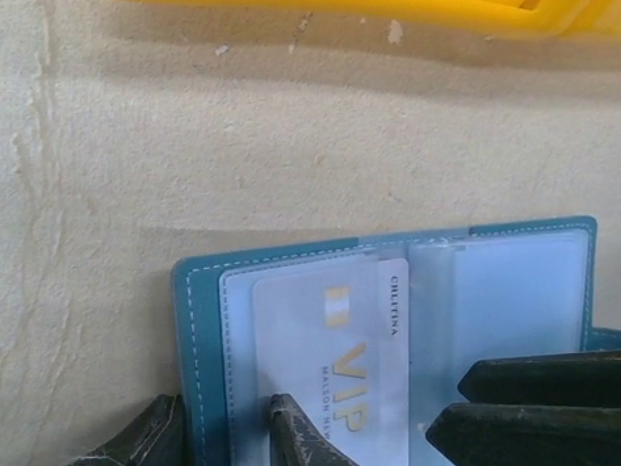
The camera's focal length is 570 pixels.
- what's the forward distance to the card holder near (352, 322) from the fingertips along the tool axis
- approximately 27 mm
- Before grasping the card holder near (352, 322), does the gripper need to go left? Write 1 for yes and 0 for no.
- 0
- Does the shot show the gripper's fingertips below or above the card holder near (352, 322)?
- below
